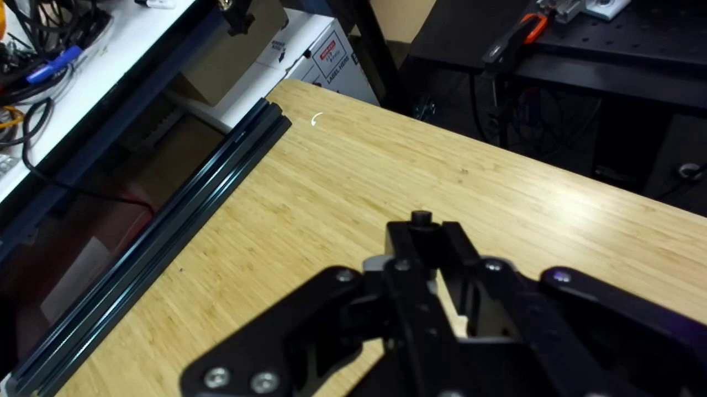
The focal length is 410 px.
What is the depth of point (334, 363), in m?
0.12
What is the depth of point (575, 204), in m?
0.40
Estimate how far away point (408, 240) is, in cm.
14.8
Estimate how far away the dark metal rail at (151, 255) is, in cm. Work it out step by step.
Actual size ≈ 5.5 cm
Edges: (135, 241), (165, 268)
Size in pixels = √((165 - 135)² + (268 - 241)²) = 40 px
Depth = focal length · actual size / size in pixels = 410 · 5.5 / 40 = 56.4 cm
